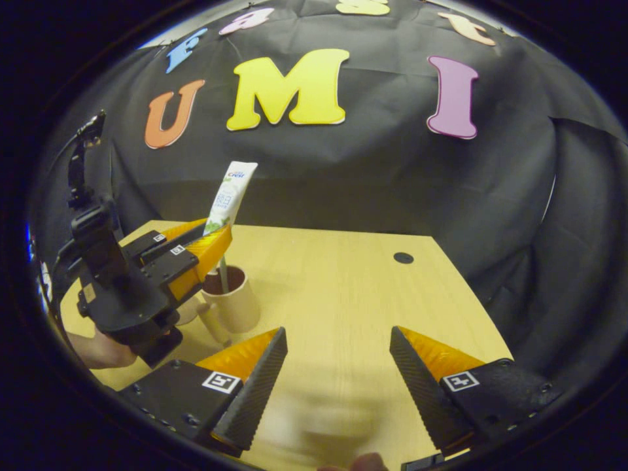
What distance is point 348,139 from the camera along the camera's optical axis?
502 mm

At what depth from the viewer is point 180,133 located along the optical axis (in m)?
0.57

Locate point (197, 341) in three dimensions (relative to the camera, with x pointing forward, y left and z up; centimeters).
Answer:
(26.3, 18.9, -18.0)

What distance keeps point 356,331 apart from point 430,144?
1.761ft

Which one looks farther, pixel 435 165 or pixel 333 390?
pixel 435 165

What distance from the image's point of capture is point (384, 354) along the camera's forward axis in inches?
9.37

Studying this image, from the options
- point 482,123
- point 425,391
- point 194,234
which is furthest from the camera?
point 482,123

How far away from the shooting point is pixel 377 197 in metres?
0.56

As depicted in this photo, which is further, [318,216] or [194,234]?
[318,216]

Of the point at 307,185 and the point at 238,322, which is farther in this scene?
the point at 307,185

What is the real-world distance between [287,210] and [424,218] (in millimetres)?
397

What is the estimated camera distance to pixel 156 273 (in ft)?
0.47

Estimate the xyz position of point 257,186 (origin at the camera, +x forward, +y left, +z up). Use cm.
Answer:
(60.6, 16.7, 16.7)

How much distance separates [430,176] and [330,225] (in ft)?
1.08

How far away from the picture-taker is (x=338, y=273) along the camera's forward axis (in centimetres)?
42.5

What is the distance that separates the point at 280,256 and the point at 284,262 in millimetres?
36

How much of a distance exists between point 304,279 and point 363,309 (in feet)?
0.45

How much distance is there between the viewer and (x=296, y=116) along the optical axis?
1.615 feet

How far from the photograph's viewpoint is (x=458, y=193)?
51.0 centimetres

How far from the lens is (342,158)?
52.8 centimetres

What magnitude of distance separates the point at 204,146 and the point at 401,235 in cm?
69.6

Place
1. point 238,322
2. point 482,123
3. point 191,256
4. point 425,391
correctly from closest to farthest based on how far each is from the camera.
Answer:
point 425,391 < point 191,256 < point 238,322 < point 482,123

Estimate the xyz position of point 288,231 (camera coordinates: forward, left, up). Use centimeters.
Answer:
(62.9, 7.3, 1.6)
